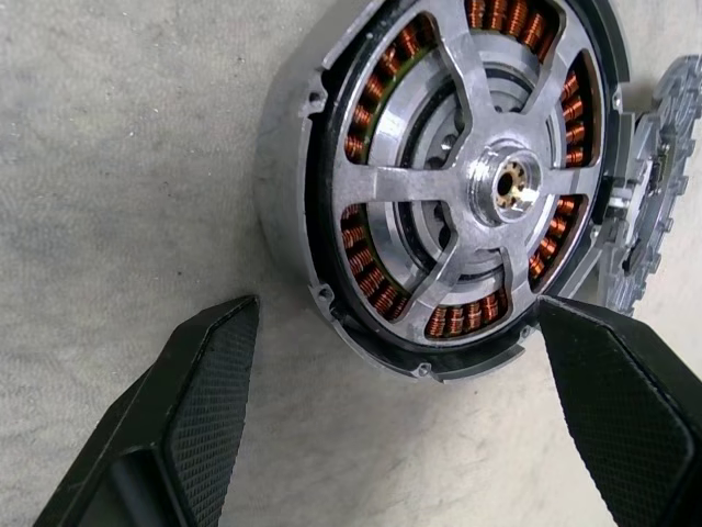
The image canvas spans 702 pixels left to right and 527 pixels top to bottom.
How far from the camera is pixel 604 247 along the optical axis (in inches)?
5.40

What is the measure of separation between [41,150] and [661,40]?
191 mm

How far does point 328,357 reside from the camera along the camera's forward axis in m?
0.114

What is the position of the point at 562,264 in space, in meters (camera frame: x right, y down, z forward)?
(0.063, 0.000, 0.126)

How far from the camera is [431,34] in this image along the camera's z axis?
8.3 centimetres

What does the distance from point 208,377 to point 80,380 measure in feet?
0.113

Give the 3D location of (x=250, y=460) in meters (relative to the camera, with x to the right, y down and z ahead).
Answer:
(-0.025, 0.050, 0.110)

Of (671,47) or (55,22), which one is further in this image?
(671,47)

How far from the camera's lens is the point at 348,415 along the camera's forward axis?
0.407 ft

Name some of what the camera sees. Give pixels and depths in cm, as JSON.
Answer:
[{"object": "motor housing", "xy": [297, 165], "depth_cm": 7.5}, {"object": "spoked rotor", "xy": [483, 181], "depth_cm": 9.4}]

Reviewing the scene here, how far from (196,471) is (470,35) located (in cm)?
9.3

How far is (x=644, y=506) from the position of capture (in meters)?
0.065

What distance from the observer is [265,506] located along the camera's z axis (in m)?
0.118

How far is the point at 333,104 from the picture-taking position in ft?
0.256

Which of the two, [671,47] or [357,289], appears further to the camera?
[671,47]

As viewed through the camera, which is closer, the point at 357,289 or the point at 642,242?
the point at 357,289

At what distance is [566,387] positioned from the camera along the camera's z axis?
86 millimetres

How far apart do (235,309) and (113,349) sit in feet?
0.084
